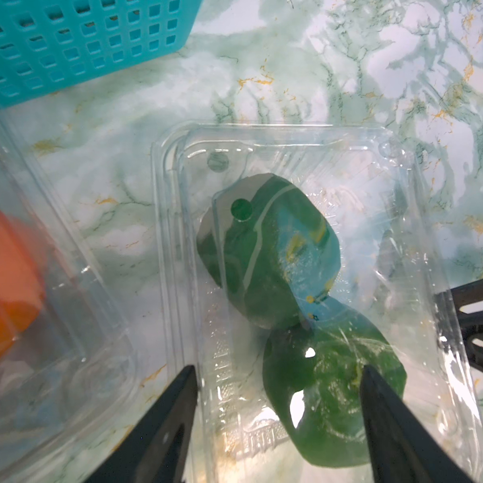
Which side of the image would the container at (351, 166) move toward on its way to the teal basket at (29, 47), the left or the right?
Left.
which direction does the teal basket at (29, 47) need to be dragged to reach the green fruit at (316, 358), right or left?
Right.
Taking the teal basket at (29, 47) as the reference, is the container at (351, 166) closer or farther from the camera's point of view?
Farther.
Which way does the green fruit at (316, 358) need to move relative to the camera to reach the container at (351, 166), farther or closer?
Farther.
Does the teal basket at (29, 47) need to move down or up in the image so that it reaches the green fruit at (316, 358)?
Down.
